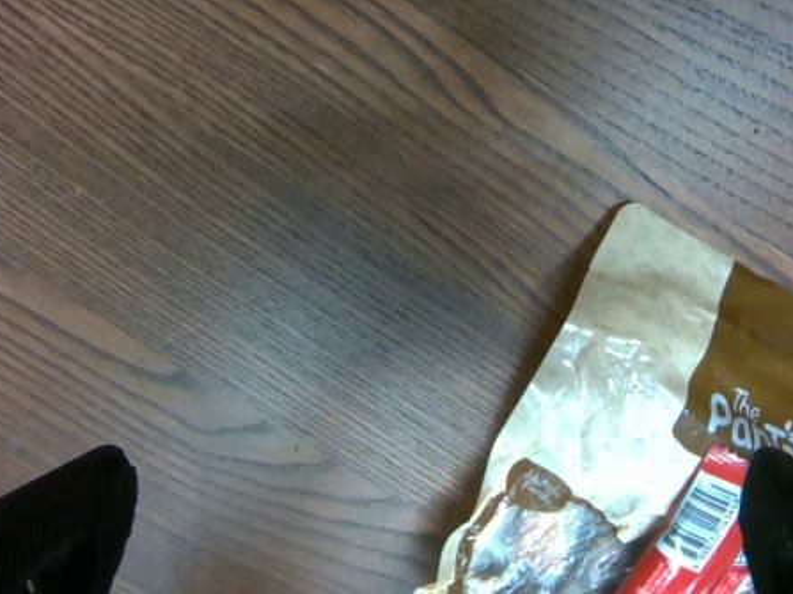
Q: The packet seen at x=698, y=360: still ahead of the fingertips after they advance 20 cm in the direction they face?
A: nope
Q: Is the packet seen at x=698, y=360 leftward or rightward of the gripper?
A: right
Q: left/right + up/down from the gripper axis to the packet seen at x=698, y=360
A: right 8.8 cm; down 3.4 cm
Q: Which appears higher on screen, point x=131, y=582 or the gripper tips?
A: the gripper tips
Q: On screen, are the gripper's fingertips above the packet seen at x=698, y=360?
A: nope
